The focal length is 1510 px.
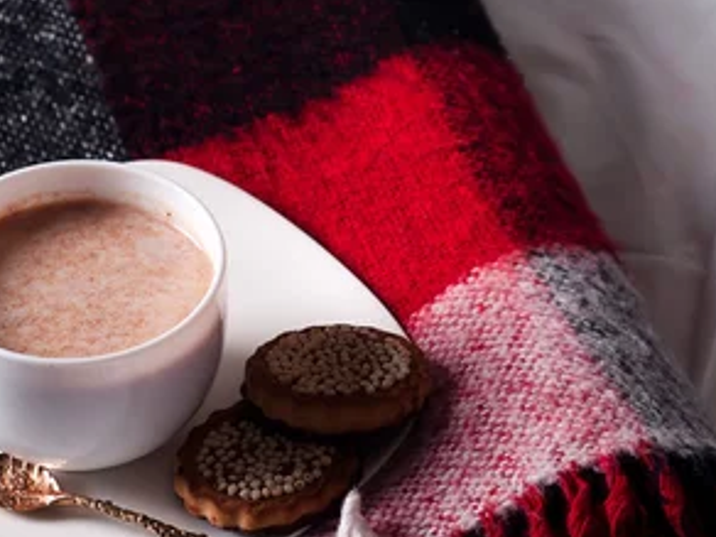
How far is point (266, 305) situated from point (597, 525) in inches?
7.0

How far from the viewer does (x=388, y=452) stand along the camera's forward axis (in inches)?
23.5

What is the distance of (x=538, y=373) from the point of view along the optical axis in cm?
62

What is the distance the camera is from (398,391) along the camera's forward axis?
22.9 inches

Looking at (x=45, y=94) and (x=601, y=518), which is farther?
(x=45, y=94)

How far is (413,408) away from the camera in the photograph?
1.94 feet

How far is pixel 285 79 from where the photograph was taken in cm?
79

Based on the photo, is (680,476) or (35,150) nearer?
(680,476)

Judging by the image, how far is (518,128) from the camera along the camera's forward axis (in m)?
0.76

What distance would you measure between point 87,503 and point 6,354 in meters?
0.07

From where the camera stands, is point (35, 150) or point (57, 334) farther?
point (35, 150)

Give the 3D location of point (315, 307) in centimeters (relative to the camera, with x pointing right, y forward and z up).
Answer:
(-2, 65, -2)

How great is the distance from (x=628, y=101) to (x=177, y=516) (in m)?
0.48

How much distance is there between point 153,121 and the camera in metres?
0.77

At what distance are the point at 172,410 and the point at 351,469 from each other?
71 millimetres

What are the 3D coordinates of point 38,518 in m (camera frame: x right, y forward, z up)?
(-0.12, 0.58, -0.09)

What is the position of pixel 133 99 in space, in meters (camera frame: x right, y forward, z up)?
(-0.11, 0.78, 0.09)

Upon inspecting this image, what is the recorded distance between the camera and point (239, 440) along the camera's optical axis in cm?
58

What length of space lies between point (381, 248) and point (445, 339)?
0.23 ft

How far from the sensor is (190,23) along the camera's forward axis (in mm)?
814

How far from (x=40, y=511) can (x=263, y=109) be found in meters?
0.27
